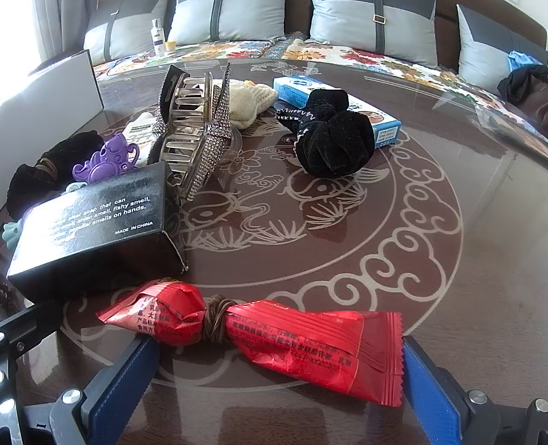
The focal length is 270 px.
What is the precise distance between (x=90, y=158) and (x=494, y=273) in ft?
1.040

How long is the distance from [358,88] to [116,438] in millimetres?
418

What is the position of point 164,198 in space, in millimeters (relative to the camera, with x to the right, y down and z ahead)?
(-51, -12, 122)

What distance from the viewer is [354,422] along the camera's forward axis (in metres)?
0.085

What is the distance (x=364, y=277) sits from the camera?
5.22 inches

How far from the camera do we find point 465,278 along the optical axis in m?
0.131

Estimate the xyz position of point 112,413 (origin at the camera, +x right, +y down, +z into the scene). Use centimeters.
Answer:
(-5.1, 5.7, 5.8)

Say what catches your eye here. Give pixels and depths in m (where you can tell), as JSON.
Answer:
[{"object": "glass-topped table", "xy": [490, 265]}, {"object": "red foil snack packet", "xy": [268, 332], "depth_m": 0.087}]

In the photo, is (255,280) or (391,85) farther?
(391,85)

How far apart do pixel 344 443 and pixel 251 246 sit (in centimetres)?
10.7

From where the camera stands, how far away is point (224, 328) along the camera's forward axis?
0.308 feet

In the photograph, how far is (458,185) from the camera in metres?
0.194

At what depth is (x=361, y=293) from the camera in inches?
4.99

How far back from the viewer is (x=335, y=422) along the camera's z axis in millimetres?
85

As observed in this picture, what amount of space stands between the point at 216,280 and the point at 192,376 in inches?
1.93

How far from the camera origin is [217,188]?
18.0cm

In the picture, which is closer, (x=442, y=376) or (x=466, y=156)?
(x=442, y=376)

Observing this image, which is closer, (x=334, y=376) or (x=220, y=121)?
(x=334, y=376)
